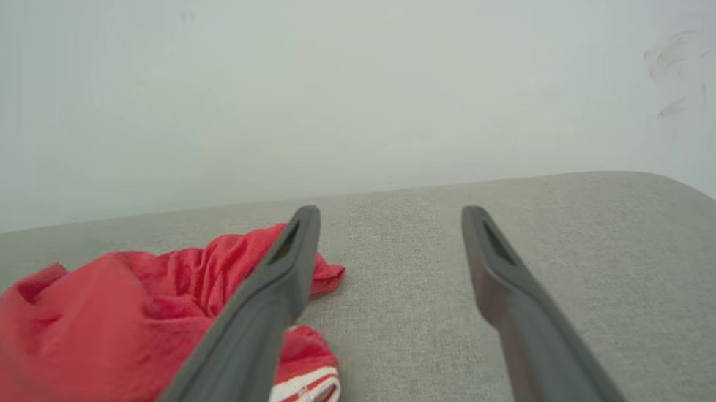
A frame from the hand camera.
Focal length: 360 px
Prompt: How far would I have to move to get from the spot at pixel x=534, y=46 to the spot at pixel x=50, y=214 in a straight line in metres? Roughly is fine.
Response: Approximately 0.97 m

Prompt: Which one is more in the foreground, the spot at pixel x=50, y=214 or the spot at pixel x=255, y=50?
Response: The spot at pixel x=255, y=50

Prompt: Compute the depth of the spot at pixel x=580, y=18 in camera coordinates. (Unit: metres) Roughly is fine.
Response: Approximately 0.50 m

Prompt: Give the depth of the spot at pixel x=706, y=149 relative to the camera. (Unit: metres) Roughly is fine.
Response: Approximately 0.56 m

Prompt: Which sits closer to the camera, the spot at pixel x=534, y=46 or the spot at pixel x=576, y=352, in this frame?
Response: The spot at pixel x=576, y=352

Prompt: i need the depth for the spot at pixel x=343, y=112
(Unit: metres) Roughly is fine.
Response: Approximately 0.60 m

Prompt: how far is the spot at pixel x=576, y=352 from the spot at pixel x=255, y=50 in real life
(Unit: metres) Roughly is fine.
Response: Approximately 0.61 m

